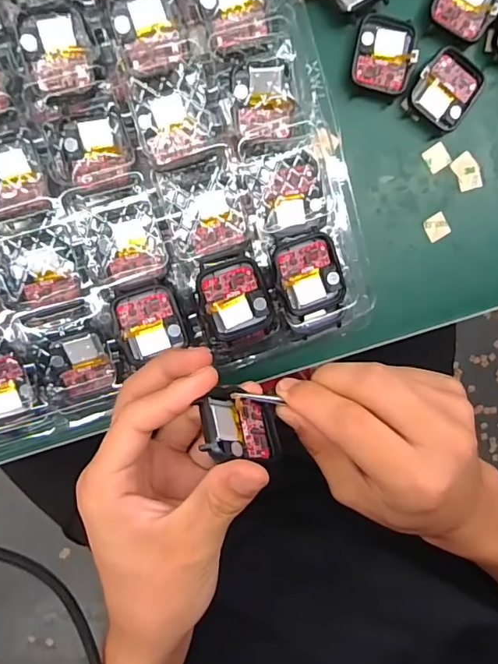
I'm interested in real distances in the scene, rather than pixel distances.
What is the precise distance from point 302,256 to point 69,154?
0.466ft

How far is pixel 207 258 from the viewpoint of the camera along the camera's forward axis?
0.887 ft

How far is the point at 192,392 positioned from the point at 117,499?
6.1 cm

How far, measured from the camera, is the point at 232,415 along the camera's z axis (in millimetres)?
231

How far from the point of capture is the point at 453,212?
319 mm

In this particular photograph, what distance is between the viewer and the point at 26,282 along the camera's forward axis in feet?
0.910

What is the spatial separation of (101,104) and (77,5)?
0.049 meters

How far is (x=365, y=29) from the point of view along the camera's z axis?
0.970 feet

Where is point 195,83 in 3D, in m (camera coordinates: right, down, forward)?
(-0.029, -0.136, 0.269)

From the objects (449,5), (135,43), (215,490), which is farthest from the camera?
(449,5)

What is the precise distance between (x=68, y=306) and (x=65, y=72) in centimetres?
13.0

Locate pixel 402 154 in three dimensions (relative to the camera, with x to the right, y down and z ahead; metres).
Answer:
(0.100, -0.115, 0.313)

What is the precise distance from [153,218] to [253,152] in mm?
68

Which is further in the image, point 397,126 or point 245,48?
point 397,126

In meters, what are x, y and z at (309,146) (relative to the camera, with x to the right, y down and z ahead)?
(0.035, -0.107, 0.278)

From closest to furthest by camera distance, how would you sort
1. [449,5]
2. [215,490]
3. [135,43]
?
[215,490], [135,43], [449,5]

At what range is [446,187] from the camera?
0.317 m

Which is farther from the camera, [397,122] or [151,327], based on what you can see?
[397,122]

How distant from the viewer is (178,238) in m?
0.279

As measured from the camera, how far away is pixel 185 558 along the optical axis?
0.699 feet

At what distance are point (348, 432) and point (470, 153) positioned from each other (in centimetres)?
21.6

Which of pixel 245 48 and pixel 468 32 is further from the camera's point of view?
pixel 468 32

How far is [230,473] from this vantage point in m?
0.201
